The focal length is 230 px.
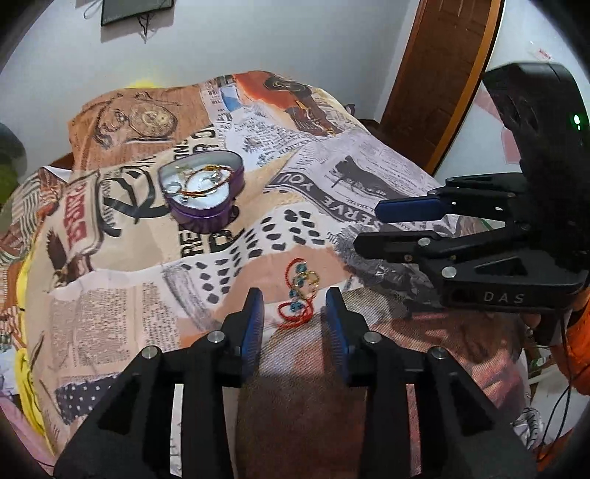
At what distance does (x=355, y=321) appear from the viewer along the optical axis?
8.8cm

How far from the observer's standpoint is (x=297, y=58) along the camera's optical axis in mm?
1203

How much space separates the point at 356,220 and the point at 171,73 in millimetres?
1381

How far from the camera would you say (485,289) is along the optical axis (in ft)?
0.214

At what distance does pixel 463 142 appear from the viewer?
898 mm

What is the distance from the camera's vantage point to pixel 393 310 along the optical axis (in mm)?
137

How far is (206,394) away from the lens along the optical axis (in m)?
0.051

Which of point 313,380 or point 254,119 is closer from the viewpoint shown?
point 313,380

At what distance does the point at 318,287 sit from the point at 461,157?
1287 millimetres

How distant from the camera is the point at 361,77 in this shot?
61.13 inches

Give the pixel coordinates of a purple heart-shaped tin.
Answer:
(203,187)

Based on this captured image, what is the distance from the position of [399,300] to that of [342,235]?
75 mm

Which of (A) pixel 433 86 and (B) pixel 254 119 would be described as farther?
(A) pixel 433 86

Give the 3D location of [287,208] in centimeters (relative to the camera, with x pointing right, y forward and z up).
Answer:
(-0.8, 20.0, 2.5)

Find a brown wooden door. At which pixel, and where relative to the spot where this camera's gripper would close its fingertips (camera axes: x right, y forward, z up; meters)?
[439,74], offset (1.164, 1.055, 1.350)

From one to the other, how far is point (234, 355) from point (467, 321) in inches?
5.91

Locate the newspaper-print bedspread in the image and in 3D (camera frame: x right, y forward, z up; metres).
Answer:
(121, 305), at (-0.143, 0.140, -0.056)

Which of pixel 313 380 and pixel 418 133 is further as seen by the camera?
pixel 418 133

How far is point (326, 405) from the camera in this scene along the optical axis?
0.299ft

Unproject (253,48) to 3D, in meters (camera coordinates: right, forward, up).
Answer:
(-0.262, 1.016, 1.170)
